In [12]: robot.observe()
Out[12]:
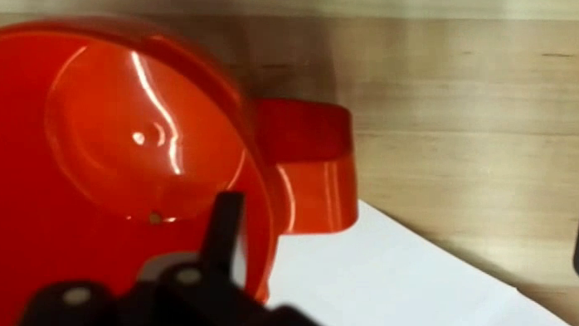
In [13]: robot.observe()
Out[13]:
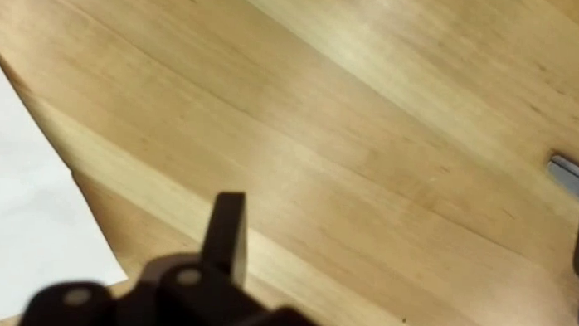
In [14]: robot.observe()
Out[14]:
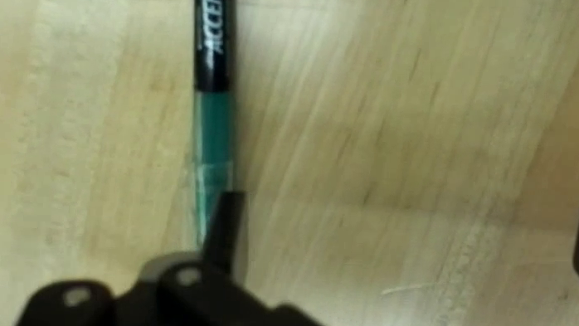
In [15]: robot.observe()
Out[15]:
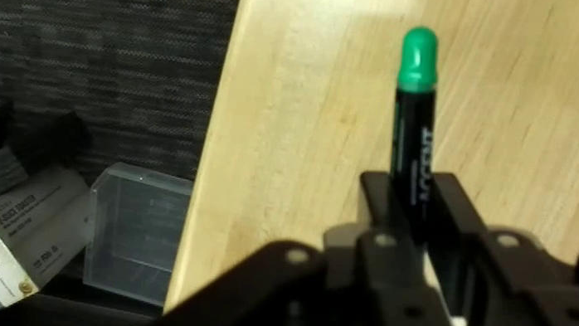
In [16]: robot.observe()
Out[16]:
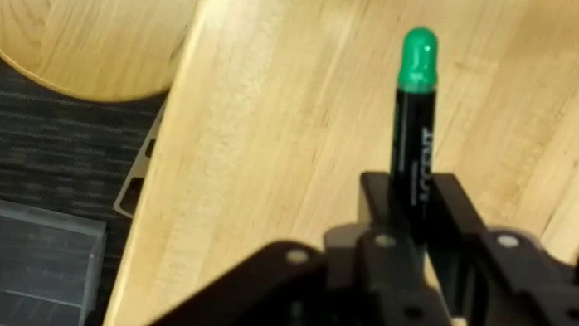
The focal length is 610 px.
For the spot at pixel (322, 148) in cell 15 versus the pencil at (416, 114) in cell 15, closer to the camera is the pencil at (416, 114) in cell 15.
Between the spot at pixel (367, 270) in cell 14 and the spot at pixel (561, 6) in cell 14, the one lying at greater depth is the spot at pixel (367, 270) in cell 14.
